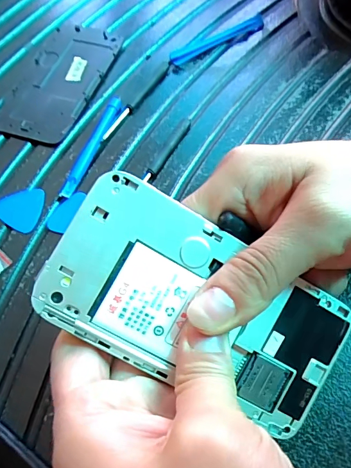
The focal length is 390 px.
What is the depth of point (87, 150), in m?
0.26
